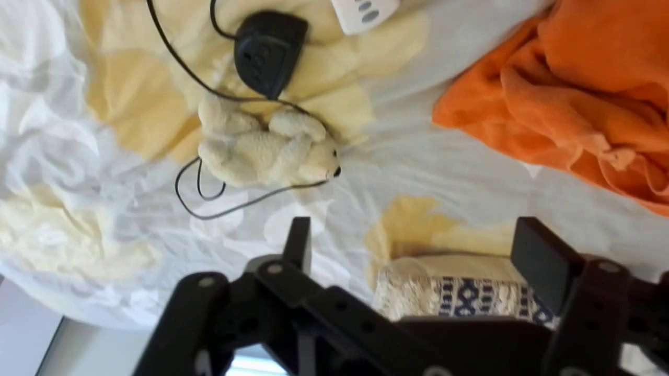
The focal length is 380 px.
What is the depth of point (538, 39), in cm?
33.4
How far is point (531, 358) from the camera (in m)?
0.08
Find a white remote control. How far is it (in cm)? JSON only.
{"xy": [363, 16], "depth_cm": 35.5}
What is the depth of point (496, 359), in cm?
8.3
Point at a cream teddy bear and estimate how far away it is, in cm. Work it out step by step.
Pixel: (284, 154)
Opposite edges: (203, 137), (337, 161)
Size in the image = sqrt((337 - 203)**2 + (161 - 137)**2) = 136 px
Physical size ~ 17.7 cm
Distance = focal length * physical size / size in the image = 380 * 17.7 / 136 = 49.5 cm
